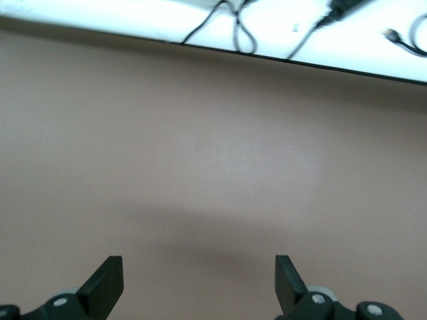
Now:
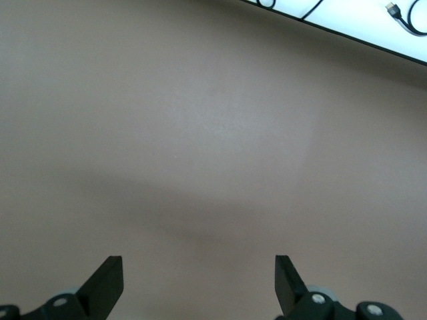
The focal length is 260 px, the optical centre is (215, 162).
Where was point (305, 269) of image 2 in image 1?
out of view
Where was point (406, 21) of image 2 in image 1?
[411, 45]
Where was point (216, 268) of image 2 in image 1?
out of view
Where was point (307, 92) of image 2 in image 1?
[304, 135]
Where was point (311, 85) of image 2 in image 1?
[308, 128]
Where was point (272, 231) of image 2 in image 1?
hidden
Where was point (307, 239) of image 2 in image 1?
hidden
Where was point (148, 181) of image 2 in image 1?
[136, 249]
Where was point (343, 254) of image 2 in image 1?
out of view
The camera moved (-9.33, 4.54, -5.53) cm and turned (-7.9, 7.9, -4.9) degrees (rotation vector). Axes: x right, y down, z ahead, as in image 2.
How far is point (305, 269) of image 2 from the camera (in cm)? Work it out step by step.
Match in image 1: out of view, so can't triangulate
Depth by eye ≈ 59.1 cm
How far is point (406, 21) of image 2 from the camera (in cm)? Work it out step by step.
Match in image 1: (411, 45)
Lens distortion: small
Corrected for the turn = (411, 45) rotated by (7.9, -7.9, 4.9) degrees = (380, 28)
Parallax in x = 380 - 406 = -26 px
Pixels from centre = 380 - 215 = 165 px
Depth = (focal length × move right - pixels from centre × move ahead) / parallax = (260 × (-9.33) - 165 × (-5.53)) / (-26) = (-2425.8 - (-912.45)) / (-26) = -1513.35 / (-26) = 58.2 cm
